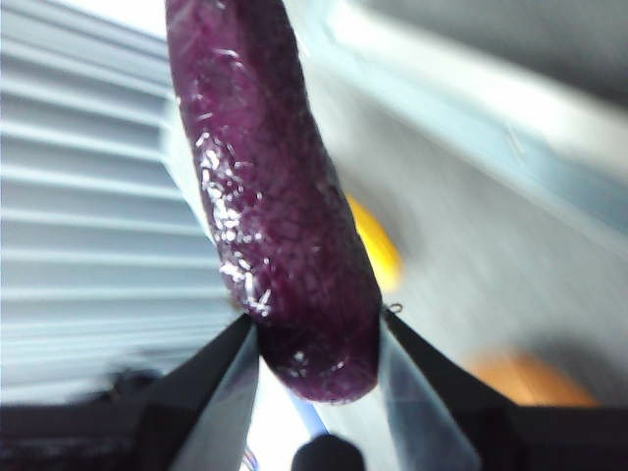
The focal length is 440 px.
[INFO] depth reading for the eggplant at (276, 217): 106 mm
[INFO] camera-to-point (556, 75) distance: 236 mm
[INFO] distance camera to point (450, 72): 238 mm
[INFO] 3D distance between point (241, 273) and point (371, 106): 260 mm
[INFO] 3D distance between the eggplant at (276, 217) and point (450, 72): 175 mm
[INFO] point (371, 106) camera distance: 341 mm
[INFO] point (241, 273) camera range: 112 mm
